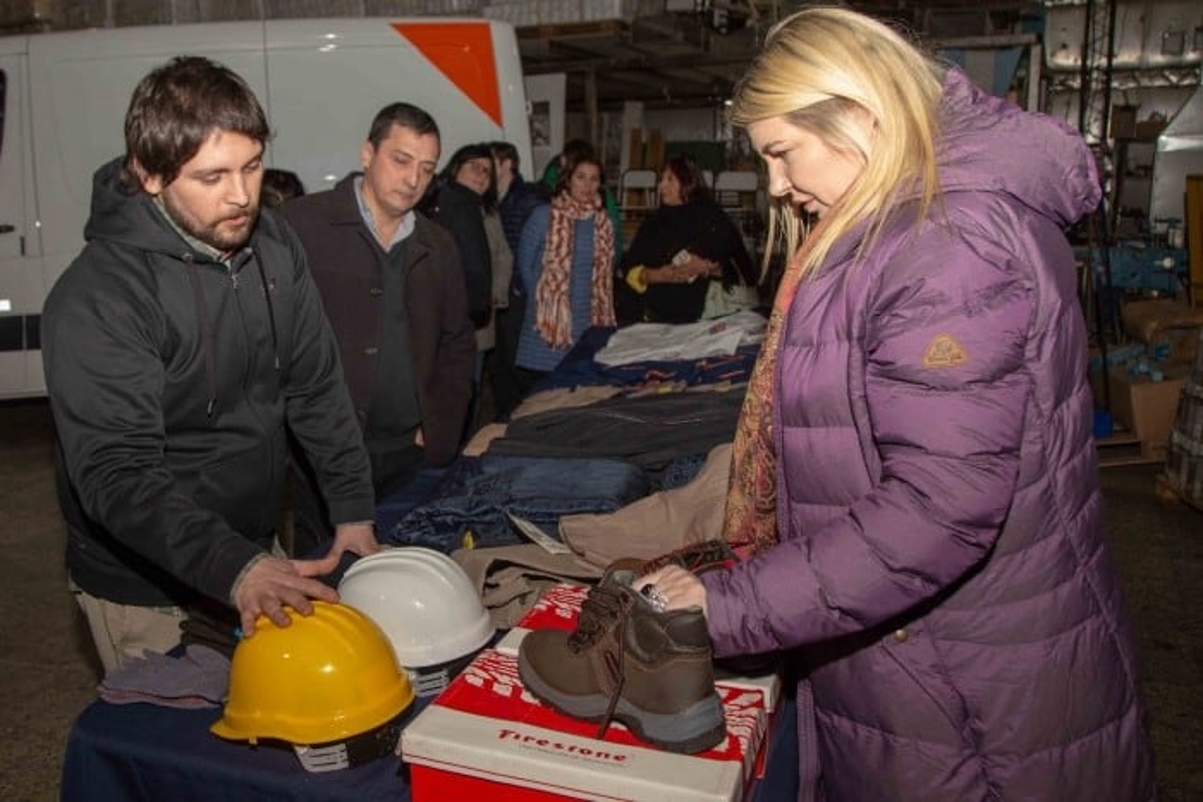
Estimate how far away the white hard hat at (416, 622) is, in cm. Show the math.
Opposite edges: (351, 564), (448, 684)
Real span ≈ 26.9 cm
Apparent span = √((448 − 351)² + (684 − 564)²) = 154 px
Focal length ≈ 1030 px
Distance from the camera = focal length × real span / apparent span = 1030 × 26.9 / 154 = 179.9 cm
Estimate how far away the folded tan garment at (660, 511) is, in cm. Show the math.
Opposite edges: (561, 537), (731, 457)
Real span ≈ 41.6 cm
Apparent span = √((731 − 561)² + (537 − 457)²) = 188 px
Distance from the camera = focal length × real span / apparent span = 1030 × 41.6 / 188 = 227.9 cm
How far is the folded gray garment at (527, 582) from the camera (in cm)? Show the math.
Opposite edges: (463, 569), (602, 569)
Real span ≈ 28.5 cm
Apparent span = 602 − 463 = 139 px
Distance from the camera = focal length × real span / apparent span = 1030 × 28.5 / 139 = 211.2 cm
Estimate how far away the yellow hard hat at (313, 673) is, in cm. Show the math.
Opposite edges: (227, 687), (412, 687)
Real span ≈ 27.9 cm
Apparent span = 412 − 227 = 185 px
Distance from the camera = focal length × real span / apparent span = 1030 × 27.9 / 185 = 155.3 cm
